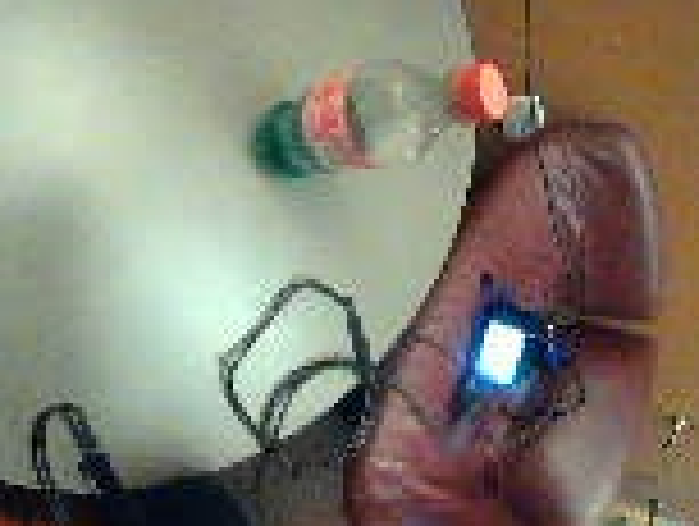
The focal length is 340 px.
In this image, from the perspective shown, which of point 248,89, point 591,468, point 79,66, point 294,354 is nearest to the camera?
point 79,66

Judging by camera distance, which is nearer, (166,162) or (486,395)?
(166,162)

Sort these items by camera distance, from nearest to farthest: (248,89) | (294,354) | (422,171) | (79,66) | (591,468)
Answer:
(79,66), (248,89), (294,354), (422,171), (591,468)

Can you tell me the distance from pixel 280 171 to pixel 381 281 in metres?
0.210

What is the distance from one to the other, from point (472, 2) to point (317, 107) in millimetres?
627

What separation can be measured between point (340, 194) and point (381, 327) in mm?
190

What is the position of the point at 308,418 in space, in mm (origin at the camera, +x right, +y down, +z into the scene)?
(-51, 195, 405)

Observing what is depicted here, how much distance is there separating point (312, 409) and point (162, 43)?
43.0 cm

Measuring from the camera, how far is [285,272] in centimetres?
36.4

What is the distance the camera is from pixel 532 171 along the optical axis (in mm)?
645

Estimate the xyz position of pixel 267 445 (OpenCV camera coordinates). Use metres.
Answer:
(-0.094, 0.208, 0.353)

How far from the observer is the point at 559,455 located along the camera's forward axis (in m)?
0.701

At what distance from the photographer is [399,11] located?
42.2 cm

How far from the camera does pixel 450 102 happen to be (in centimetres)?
18.7

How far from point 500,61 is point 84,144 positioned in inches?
30.90

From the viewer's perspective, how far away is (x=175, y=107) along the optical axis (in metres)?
0.273

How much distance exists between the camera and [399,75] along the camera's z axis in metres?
0.203

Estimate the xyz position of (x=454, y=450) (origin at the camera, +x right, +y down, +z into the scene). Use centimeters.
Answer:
(20.0, 34.7, 57.4)

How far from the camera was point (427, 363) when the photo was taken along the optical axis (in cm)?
50.8

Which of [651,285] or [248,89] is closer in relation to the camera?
[248,89]

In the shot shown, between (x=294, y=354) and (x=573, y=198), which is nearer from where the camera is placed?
(x=294, y=354)

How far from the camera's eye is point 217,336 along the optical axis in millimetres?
322

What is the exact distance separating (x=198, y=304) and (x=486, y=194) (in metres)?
0.530
